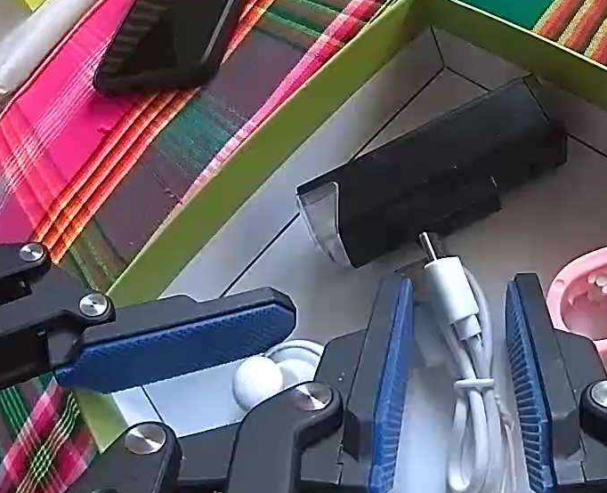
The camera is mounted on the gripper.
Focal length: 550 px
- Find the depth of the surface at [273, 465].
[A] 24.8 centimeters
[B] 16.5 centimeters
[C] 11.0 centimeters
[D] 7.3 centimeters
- D
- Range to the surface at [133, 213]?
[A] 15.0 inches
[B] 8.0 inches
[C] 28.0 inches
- B
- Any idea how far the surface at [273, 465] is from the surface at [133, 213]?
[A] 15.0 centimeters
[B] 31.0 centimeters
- A
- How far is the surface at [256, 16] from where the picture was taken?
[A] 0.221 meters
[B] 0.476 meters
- A
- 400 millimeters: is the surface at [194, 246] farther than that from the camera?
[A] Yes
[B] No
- B
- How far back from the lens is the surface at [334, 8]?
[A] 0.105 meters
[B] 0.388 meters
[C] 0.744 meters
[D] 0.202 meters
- D
